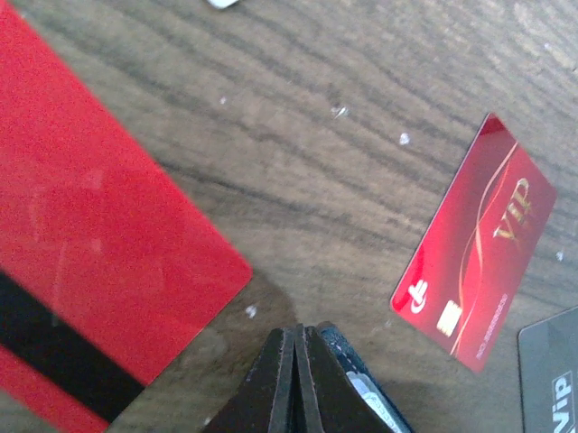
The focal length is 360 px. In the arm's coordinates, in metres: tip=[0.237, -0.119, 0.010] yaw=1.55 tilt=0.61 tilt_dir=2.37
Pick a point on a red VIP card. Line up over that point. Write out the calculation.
Red VIP card: pixel (456, 289)
Where the gripper would land: (288, 343)
Offset right in the picture ≈ 0.066 m
Offset up in the picture ≈ 0.009 m
Picture right, in the arm's axes = (cos(yaw), sin(yaw)) = (cos(1.55), sin(1.55)) = (0.021, 1.000)
Picture up, in the arm's axes = (-sin(yaw), cos(yaw)) = (-1.000, 0.021)
Move = offset right × picture right + offset up × picture up = 0.066 × (0.021, 1.000) + 0.009 × (-1.000, 0.021) = (-0.008, 0.066) m
New position = tip + move = (0.237, -0.119) + (-0.008, 0.066) = (0.229, -0.053) m
Length of the move = √((-0.008)² + 0.066²) = 0.066 m
Lined up before the move (within 0.02 m)? 0.066 ≥ 0.02, so no
